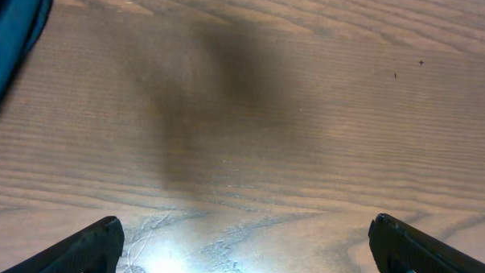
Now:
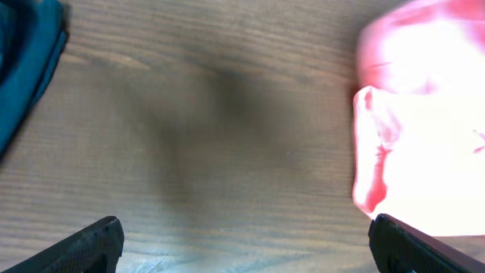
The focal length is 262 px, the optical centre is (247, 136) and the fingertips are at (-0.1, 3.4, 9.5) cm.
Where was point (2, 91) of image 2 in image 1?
out of view
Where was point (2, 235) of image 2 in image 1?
[6, 185]
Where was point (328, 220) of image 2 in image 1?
[341, 180]
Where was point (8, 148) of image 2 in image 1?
[4, 97]
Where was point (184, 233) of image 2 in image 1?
[191, 188]
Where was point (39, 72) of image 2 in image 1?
[31, 14]
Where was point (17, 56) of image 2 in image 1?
out of view
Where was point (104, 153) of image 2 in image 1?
[106, 104]
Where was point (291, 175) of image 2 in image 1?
[304, 132]
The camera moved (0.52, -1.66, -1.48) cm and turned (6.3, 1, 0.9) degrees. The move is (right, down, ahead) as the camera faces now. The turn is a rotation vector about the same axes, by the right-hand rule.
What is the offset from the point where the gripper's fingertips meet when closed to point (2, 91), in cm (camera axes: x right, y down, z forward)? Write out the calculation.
Same point in image 1: out of view, so can't triangulate
Depth ≈ 22.2 cm
Right of the camera ≈ -21.0 cm
Down from the camera ≈ -3.9 cm
From the fingertips = (right, down, depth) - fingertips = (-21.0, -3.9, 22.2) - (-0.1, 3.4, 9.5) = (-20.9, -7.3, 12.7) cm
Between the fingers? no
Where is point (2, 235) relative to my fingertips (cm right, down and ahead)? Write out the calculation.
Same point in image 1: (6, 185)
Lens distortion: small
With the camera's turn undone = (6, 185) rotated by (-6.3, -1, -0.9) degrees = (-9, 221)
Disparity in y = 221 - 235 = -14 px
Pixels from centre = 221 - 136 = 85 px
Depth = (focal length × move down - pixels from centre × move ahead) / disparity = (262 × (-1.66) - 85 × (-1.48)) / (-14) = (-434.92 - (-125.8)) / (-14) = -309.12 / (-14) = 22.1 cm
Right of the camera ≈ -20.9 cm
Down from the camera ≈ 8.4 cm
From the fingertips = (right, down, depth) - fingertips = (-20.9, 8.4, 22.1) - (-0.1, 3.4, 9.5) = (-20.8, 5.0, 12.6) cm
Between the fingers? no
